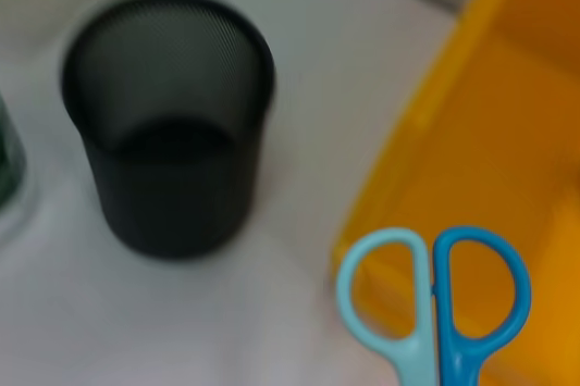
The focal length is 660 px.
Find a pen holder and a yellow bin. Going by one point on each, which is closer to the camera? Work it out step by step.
Pen holder: at (172, 113), depth: about 34.6 cm
Yellow bin: at (510, 113), depth: about 40.4 cm
Depths: 34.6 < 40.4
Closer to the camera: pen holder
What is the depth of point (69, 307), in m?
0.314
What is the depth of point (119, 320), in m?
0.314
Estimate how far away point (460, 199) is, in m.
0.369
